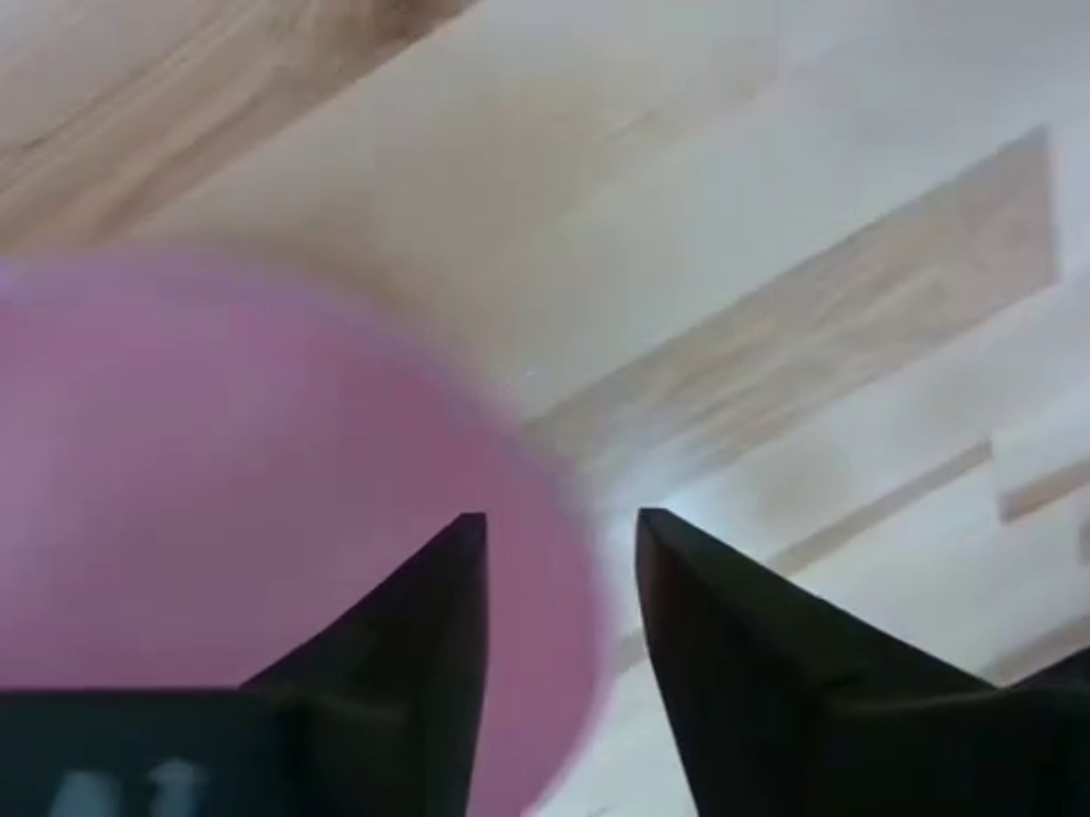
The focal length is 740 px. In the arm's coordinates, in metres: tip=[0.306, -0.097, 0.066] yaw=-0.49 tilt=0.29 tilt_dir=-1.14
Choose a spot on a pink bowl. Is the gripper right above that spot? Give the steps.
Pink bowl: pixel (116, 452)
Going straight down, the gripper lands at: (461, 343)
Error right in the image ≈ -0.080 m
Error up in the image ≈ -0.019 m
Image right, in the arm's axes = (cos(yaw), sin(yaw)) = (cos(-0.49), sin(-0.49)) = (0.882, -0.471)
Image up, in the arm's axes = (-sin(yaw), cos(yaw)) = (0.471, 0.882)
Move = error right * image right + error up * image up = -0.080 * (0.882, -0.471) + (-0.019) * (0.471, 0.882) = (-0.080, 0.021) m
Target = tip + move = (0.306, -0.097) + (-0.080, 0.021) = (0.226, -0.076) m
Distance to move = sqrt((-0.080)^2 + 0.021^2) = 0.083 m
Lined up (within 0.02 m)? 0.083 >= 0.02, so no
